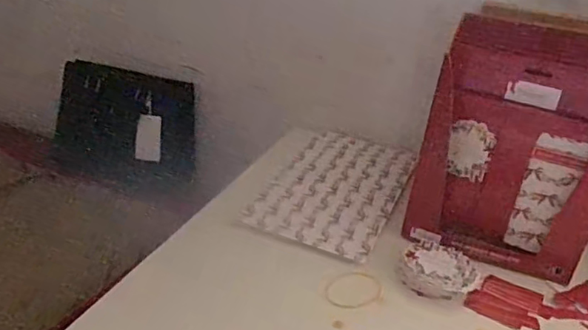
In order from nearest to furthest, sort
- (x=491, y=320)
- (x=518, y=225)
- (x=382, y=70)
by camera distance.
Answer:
(x=491, y=320) < (x=518, y=225) < (x=382, y=70)

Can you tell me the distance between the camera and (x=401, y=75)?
2.926 ft

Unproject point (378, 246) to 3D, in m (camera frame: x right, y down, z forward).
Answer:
(0.102, 0.099, 0.644)

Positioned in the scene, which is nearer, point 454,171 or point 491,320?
point 491,320

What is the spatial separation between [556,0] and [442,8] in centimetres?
15.9

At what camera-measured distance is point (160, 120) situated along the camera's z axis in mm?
995

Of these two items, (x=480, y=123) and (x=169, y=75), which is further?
(x=169, y=75)

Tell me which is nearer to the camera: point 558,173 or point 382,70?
point 558,173

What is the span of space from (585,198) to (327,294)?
29.9 cm

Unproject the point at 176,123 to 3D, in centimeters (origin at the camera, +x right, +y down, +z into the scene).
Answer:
(-22.6, -8.0, 101.9)

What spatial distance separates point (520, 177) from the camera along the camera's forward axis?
61.5 centimetres

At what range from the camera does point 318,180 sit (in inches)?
30.37

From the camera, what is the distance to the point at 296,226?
67.0 cm

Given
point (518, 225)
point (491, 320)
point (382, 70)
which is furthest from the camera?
point (382, 70)

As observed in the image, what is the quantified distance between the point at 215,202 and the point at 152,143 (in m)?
0.356

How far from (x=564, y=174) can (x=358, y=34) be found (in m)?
0.419

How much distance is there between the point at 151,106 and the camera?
97.7 centimetres

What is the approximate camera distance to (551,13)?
2.469 feet

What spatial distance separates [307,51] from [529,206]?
0.458 metres

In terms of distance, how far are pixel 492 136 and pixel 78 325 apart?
485 mm

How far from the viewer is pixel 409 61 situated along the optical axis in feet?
2.879

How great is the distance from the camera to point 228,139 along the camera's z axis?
3.412 feet

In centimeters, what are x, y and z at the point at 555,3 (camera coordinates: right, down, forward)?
(36.8, -22.8, 74.7)
